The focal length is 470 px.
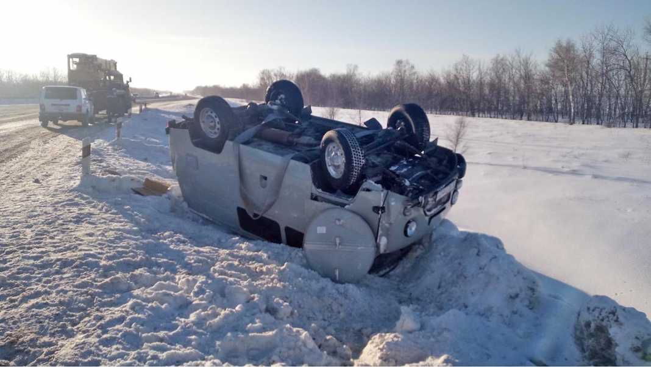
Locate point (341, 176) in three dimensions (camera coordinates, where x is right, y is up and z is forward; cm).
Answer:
(17, 7, 484)

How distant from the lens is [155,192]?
7.41m

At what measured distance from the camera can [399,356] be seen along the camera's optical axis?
3.36 m

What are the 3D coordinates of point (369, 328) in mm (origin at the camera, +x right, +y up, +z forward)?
(387, -1265, 4129)

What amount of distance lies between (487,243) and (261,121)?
3.53m

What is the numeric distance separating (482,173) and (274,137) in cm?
680

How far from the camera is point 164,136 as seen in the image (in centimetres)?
1781

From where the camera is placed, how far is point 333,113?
21484 mm

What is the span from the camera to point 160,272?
4.58 m

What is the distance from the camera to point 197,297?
4.08 meters

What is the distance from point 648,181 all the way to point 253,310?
364 inches

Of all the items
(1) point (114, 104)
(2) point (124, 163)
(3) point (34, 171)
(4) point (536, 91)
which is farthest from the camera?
(4) point (536, 91)

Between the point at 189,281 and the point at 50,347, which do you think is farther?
the point at 189,281

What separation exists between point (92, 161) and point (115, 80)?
19538 mm

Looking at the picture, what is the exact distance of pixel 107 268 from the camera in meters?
4.47

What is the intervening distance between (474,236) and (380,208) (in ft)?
4.23

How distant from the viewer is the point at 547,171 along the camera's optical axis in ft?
36.6

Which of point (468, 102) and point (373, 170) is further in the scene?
point (468, 102)

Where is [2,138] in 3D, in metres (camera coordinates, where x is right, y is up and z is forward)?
(-9.71, 1.36, 14.16)

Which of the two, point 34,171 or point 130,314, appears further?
point 34,171

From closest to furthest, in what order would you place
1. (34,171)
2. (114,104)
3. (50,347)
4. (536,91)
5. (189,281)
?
(50,347) < (189,281) < (34,171) < (114,104) < (536,91)

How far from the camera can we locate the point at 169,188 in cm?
745

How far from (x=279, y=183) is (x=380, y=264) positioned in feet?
4.80
